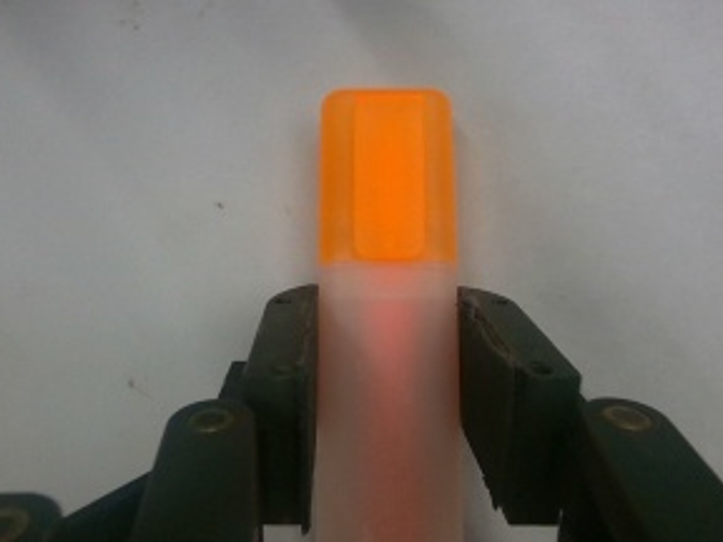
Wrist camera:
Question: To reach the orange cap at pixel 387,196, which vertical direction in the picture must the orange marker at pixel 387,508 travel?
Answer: up

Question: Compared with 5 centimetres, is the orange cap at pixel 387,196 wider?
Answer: no

